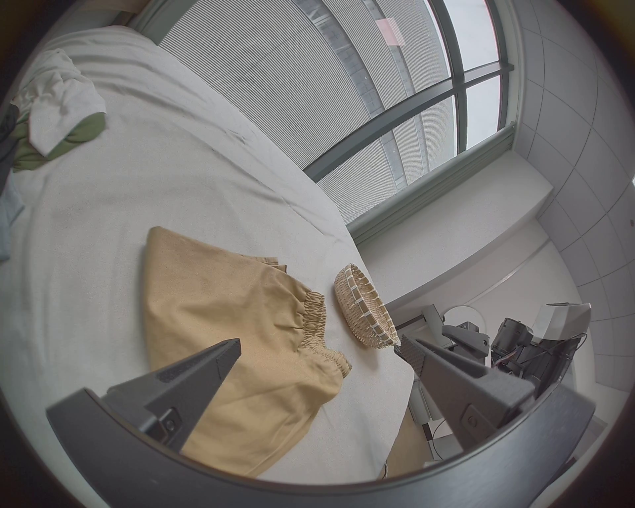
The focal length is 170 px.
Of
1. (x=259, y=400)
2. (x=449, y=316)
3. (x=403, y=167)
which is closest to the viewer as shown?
(x=259, y=400)

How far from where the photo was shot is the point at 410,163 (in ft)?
4.647

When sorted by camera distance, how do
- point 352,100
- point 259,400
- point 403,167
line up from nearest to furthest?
point 259,400 → point 352,100 → point 403,167

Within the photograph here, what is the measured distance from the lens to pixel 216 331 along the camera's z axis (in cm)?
13.8

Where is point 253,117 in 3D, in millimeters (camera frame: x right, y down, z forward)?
(-394, -855, 858)

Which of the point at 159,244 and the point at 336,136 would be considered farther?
the point at 336,136

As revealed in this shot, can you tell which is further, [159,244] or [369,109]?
[369,109]

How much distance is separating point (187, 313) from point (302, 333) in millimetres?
164

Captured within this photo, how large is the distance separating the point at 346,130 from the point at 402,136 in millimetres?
499

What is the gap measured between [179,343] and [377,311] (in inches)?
23.74

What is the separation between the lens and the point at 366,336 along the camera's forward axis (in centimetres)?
37.2

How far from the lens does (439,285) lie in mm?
2001

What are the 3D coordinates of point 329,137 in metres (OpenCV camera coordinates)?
(0.099, -0.890, 1.150)

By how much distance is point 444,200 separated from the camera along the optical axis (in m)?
1.689

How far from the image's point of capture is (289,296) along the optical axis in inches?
9.94

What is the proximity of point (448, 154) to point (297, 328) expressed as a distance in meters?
2.235

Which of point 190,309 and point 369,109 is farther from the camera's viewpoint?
point 369,109

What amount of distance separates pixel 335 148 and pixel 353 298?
49.05 inches

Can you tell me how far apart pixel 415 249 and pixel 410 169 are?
86.3 centimetres

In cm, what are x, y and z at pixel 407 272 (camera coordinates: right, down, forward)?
(100.1, 20.1, 176.0)

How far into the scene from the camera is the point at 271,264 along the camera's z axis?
0.966 feet

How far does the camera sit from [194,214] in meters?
0.217

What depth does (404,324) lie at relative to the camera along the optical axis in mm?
2040
